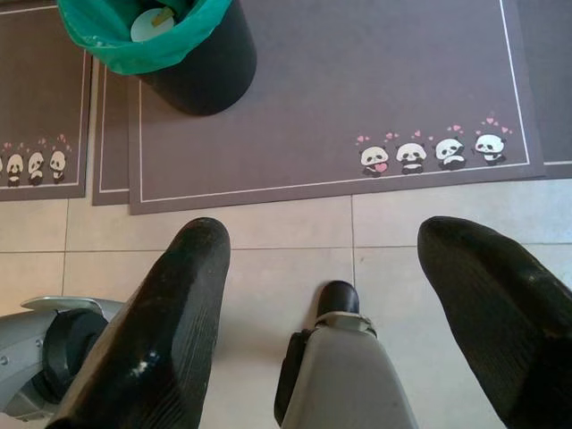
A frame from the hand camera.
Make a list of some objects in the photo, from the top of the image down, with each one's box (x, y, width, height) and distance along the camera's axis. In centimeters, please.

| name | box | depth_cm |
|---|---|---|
| green trash bag | [57, 0, 174, 75] | 56.9 |
| gray panda floor mat | [129, 0, 415, 214] | 67.0 |
| white round lid | [130, 8, 45, 34] | 62.8 |

